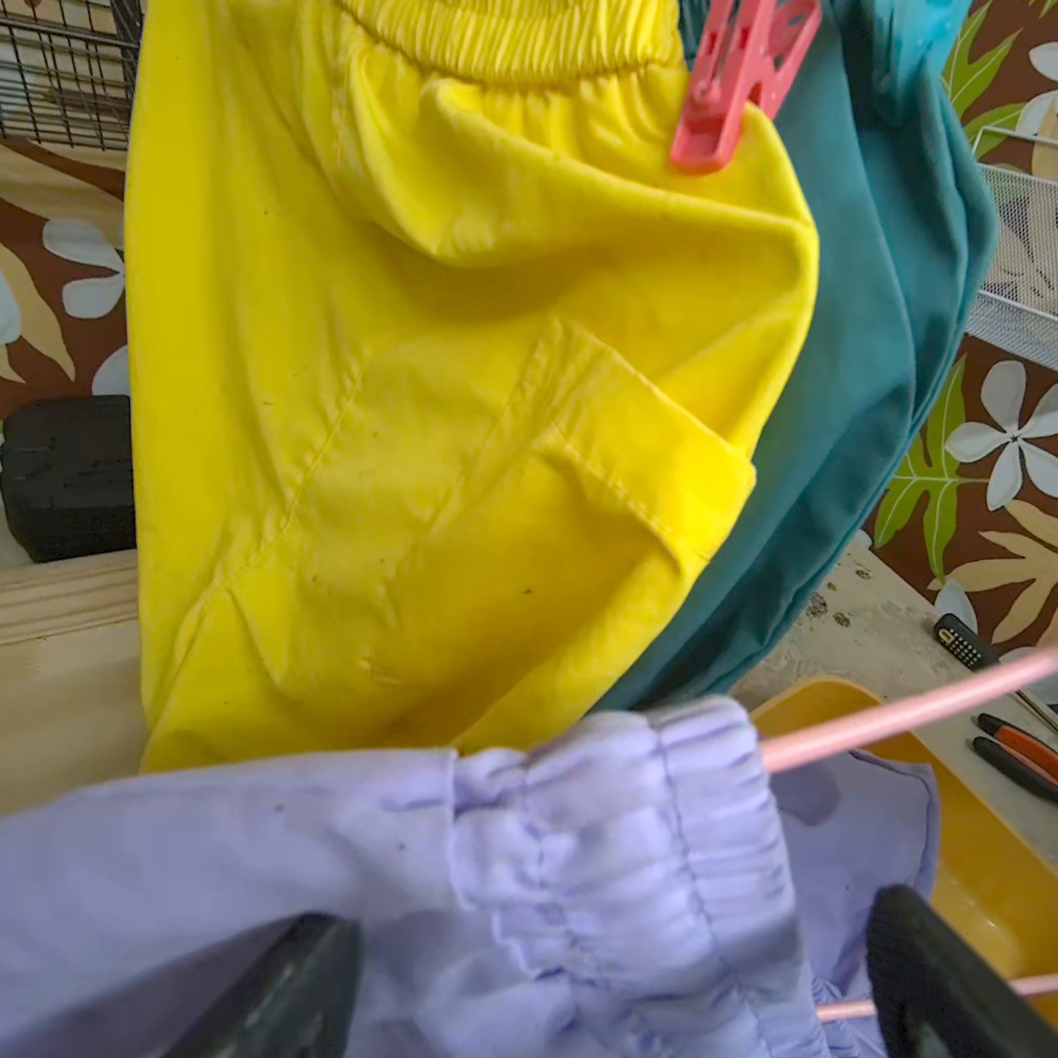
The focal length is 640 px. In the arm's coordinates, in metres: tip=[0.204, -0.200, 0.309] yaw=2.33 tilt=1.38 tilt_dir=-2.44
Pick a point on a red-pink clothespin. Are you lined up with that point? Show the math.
Red-pink clothespin: at (749, 61)
Where the gripper would land, going straight down: (622, 926)
Error right in the image ≈ 0.000 m
Error up in the image ≈ 0.117 m
Image right, in the arm's axes = (cos(yaw), sin(yaw)) = (cos(2.33), sin(2.33)) = (-0.688, 0.725)
Image up, in the arm's axes = (-sin(yaw), cos(yaw)) = (-0.725, -0.688)
Move = error right × image right + error up × image up = 0.000 × (-0.688, 0.725) + 0.117 × (-0.725, -0.688) = (-0.085, -0.080) m
Target = tip + move = (0.204, -0.200) + (-0.085, -0.080) = (0.119, -0.280) m
Length of the move = √((-0.085)² + (-0.080)²) = 0.117 m
Lined up (within 0.02 m)? 0.117 ≥ 0.02, so no
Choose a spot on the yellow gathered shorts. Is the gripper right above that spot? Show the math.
Yellow gathered shorts: at (470, 330)
Where the gripper would land, going straight down: (622, 926)
Error right in the image ≈ -0.055 m
Error up in the image ≈ 0.169 m
Image right, in the arm's axes = (cos(yaw), sin(yaw)) = (cos(2.33), sin(2.33)) = (-0.688, 0.725)
Image up, in the arm's axes = (-sin(yaw), cos(yaw)) = (-0.725, -0.688)
Move = error right × image right + error up × image up = -0.055 × (-0.688, 0.725) + 0.169 × (-0.725, -0.688) = (-0.085, -0.156) m
Target = tip + move = (0.204, -0.200) + (-0.085, -0.156) = (0.119, -0.356) m
Length of the move = √((-0.085)² + (-0.156)²) = 0.178 m
Lined up (within 0.02 m)? 0.178 ≥ 0.02, so no
